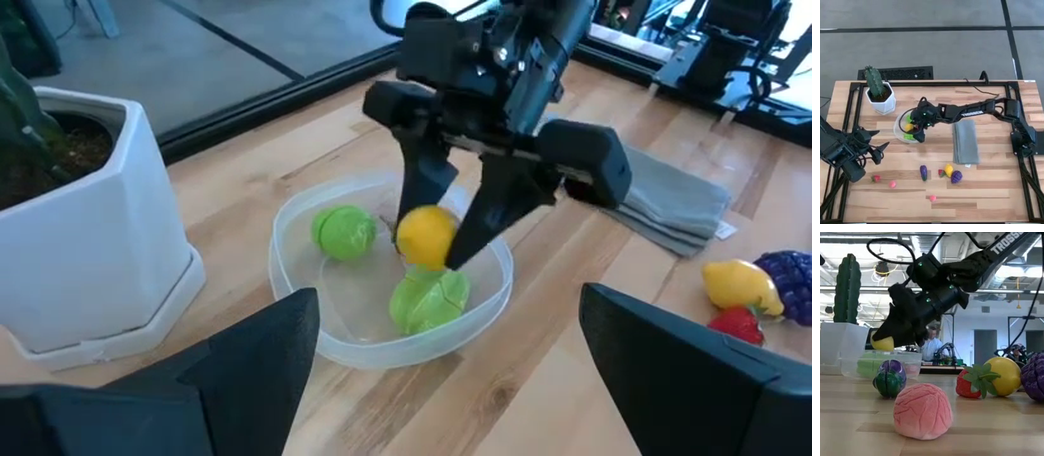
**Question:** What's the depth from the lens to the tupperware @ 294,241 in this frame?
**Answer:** 35.0 cm

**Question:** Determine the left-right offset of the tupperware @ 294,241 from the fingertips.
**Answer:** left by 10.9 cm

